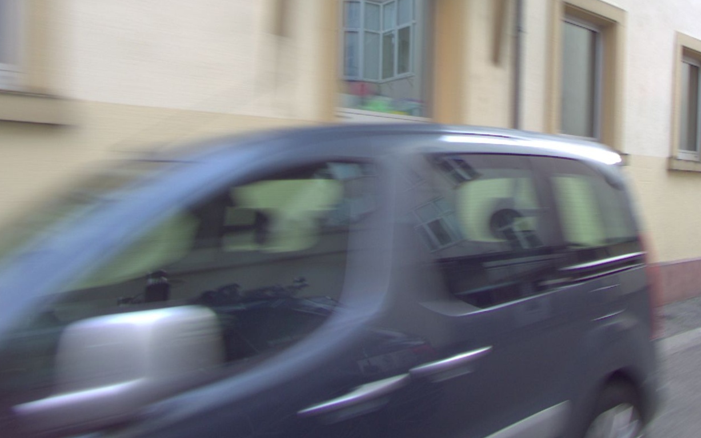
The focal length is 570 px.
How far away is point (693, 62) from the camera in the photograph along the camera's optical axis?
788 cm

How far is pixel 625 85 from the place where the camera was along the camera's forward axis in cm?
622

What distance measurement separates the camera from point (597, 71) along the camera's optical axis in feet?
20.7

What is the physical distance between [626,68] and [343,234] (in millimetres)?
4643

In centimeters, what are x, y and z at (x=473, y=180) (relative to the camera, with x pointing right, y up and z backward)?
(47, 14, -214)

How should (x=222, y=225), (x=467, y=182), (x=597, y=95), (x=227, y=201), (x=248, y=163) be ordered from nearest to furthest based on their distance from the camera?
(x=248, y=163) → (x=227, y=201) → (x=467, y=182) → (x=222, y=225) → (x=597, y=95)

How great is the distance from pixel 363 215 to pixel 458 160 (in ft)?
3.30

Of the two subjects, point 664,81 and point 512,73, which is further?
point 664,81

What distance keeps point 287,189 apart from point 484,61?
390 centimetres

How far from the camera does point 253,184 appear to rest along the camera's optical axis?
159cm

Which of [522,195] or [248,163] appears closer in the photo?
[248,163]

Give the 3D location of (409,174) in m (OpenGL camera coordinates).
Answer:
(0.21, 0.15, -2.00)

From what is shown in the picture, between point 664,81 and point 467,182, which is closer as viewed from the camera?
point 467,182

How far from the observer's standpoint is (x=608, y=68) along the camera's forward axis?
245 inches

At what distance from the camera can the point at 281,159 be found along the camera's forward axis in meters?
1.66

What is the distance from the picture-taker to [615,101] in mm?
6166

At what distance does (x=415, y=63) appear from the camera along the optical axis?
5.43 m

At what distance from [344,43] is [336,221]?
166cm

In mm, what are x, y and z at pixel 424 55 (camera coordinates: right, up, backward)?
(674, 1441, -5071)

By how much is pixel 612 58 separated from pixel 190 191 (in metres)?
6.05

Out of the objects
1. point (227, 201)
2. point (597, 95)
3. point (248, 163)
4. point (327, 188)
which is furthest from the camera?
point (597, 95)

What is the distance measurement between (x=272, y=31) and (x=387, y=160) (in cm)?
233

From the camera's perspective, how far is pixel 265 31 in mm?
3902
